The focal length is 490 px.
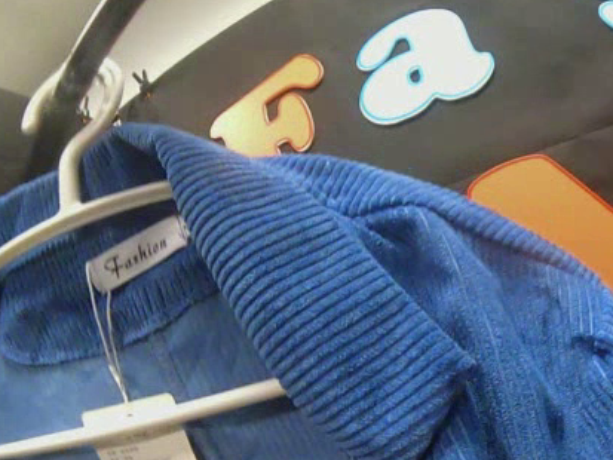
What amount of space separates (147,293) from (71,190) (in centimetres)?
6.6

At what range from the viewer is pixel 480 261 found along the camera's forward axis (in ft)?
0.521

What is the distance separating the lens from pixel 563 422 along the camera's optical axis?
0.126m

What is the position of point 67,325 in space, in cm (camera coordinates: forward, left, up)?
(19.3, 11.1, -4.2)

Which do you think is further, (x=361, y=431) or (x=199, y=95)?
(x=199, y=95)

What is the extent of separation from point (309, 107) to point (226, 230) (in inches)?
30.71

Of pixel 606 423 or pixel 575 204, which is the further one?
pixel 575 204

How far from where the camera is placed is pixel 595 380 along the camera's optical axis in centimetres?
12.8

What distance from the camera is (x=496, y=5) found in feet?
2.334

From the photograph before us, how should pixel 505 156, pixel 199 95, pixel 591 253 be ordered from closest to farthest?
1. pixel 591 253
2. pixel 505 156
3. pixel 199 95

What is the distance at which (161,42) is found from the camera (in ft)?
4.705

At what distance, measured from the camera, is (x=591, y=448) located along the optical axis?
115 millimetres

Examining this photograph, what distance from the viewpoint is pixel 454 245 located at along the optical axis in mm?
159

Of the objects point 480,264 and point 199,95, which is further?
point 199,95

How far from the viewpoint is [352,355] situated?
0.122 m

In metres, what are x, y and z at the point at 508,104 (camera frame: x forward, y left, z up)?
(0.653, -0.289, 0.224)

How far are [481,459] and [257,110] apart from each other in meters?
0.906

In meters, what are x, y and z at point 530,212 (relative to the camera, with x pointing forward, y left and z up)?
(0.593, -0.300, 0.031)

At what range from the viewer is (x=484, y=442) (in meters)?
0.119

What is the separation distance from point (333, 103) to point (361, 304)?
77.7 cm

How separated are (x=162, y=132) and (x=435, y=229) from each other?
111 millimetres

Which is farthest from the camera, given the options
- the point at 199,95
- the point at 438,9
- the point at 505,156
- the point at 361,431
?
the point at 199,95

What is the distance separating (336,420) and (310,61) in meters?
0.908
